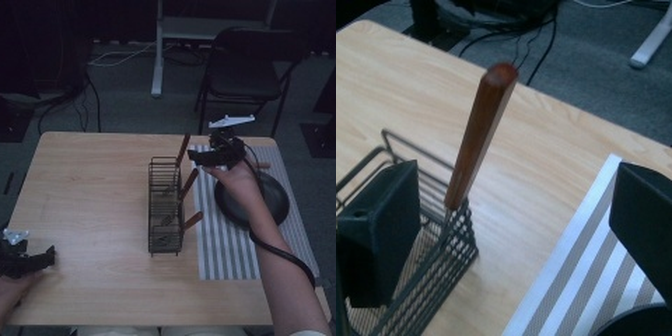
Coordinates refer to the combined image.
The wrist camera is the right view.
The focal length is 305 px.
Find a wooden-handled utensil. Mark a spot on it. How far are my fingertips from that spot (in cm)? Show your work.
Where the fingertips would meet: pixel (509, 191), depth ≈ 11.2 cm
Wooden-handled utensil: pixel (479, 136), depth ≈ 12.8 cm
Ahead = object depth - fingertip depth = 12.8 - 11.2 = 1.6 cm
Right of the fingertips ≈ -1.1 cm
Down from the fingertips ≈ -2.2 cm
Straight-line distance = √(ahead² + right² + down²) = √(1.6² + (-1.1)² + (-2.2)²) = 2.9 cm
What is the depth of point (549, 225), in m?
0.312
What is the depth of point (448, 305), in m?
0.273
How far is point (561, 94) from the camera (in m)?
1.280
